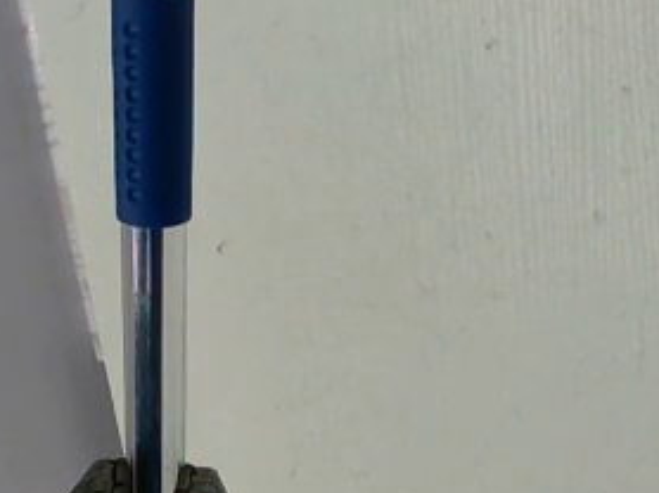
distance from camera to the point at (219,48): 46 cm
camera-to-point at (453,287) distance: 38 cm
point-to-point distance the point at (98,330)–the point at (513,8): 40 cm
